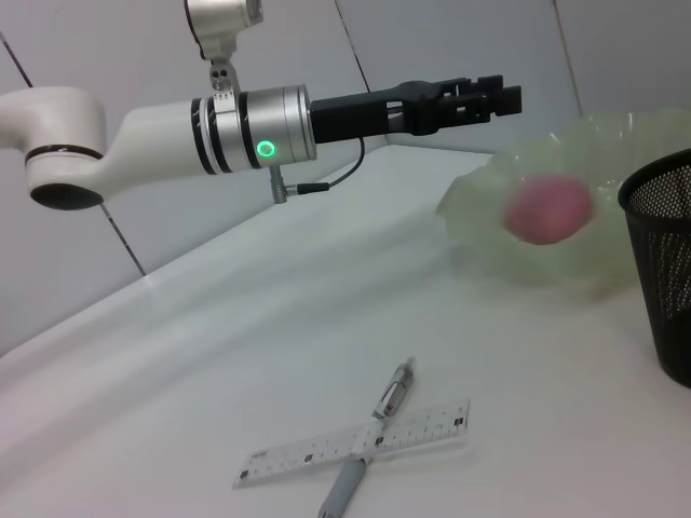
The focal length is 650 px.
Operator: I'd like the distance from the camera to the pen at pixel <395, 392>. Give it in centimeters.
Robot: 42.7
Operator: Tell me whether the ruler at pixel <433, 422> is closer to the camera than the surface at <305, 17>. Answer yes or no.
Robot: yes
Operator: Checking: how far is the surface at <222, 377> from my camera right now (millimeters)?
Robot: 552
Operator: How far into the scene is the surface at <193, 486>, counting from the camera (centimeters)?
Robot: 43.6
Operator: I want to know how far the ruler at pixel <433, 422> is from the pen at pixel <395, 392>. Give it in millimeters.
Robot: 58
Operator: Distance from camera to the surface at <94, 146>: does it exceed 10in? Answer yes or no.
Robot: yes
